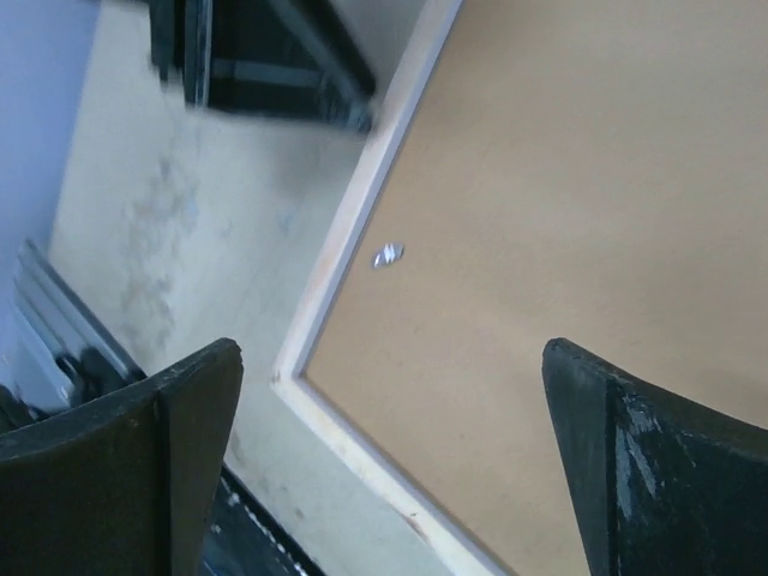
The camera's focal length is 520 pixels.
Looking at this frame, how far are the fingertips from the brown backing board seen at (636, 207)? Answer in centimetres.

12.6 cm

